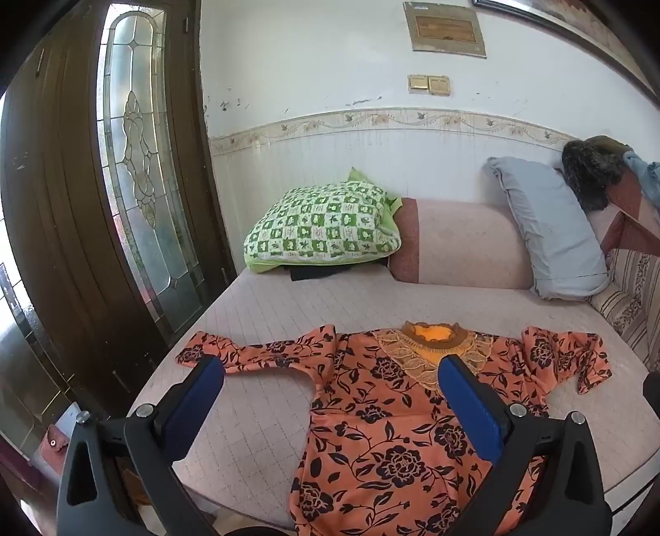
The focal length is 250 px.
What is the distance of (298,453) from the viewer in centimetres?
33.2

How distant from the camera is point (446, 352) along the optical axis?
477mm

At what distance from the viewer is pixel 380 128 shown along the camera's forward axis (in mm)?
846

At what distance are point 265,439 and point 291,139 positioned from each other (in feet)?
3.494

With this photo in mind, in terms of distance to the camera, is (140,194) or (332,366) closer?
(332,366)

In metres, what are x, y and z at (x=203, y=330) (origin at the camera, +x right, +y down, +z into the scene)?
(-0.344, 0.129, 0.625)

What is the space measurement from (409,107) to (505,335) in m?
0.862

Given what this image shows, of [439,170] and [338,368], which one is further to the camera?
[439,170]

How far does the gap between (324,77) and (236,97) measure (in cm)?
42.8

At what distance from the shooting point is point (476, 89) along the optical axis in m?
0.642

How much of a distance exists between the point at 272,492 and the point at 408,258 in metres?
0.731

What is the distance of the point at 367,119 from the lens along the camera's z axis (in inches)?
33.11

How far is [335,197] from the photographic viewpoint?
2.331 feet

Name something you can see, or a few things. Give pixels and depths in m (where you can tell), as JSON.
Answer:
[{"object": "green checked pillow", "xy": [322, 227], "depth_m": 0.690}, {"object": "grey pillow", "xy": [553, 231]}, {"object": "pink bolster", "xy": [458, 243], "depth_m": 0.734}, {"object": "pale pink bed", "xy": [264, 313], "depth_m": 0.668}]

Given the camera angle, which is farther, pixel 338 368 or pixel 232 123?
pixel 232 123

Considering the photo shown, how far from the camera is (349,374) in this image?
0.464 m

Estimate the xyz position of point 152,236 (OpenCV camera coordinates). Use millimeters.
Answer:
(-680, -179, 793)

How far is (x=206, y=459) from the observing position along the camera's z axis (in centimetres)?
31.5
